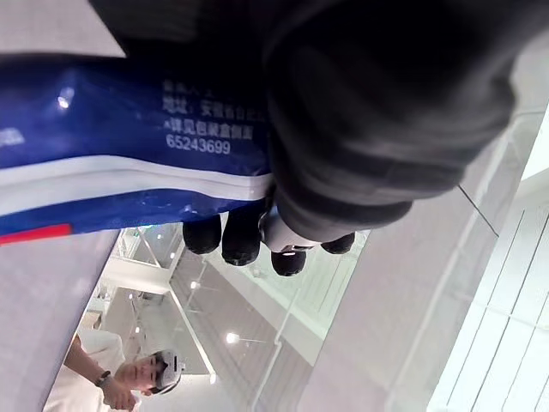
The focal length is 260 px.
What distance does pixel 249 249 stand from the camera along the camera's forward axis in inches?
4.89

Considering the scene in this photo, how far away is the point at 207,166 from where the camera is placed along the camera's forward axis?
0.084 metres

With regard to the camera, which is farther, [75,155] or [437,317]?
[437,317]

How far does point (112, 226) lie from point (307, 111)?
77 millimetres

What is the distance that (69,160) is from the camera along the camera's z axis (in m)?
0.073

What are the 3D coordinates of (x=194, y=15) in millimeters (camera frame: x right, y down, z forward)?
(-20, -46, 60)

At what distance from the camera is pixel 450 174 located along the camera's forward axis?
0.064 m

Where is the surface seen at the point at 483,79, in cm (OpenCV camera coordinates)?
(3.4, -2.3, 4.4)

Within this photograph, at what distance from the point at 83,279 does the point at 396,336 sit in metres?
1.014

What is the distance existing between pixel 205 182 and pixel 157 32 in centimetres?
4.2

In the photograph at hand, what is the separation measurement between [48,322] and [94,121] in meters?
0.444

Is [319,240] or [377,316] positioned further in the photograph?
[377,316]

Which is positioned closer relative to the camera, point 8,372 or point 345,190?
point 345,190

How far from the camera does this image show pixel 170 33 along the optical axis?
0.205 feet

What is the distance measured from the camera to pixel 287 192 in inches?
3.15

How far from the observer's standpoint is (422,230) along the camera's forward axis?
97.7cm

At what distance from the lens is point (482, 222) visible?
3.705 ft

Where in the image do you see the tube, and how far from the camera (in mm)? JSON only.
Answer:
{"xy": [104, 164], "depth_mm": 77}
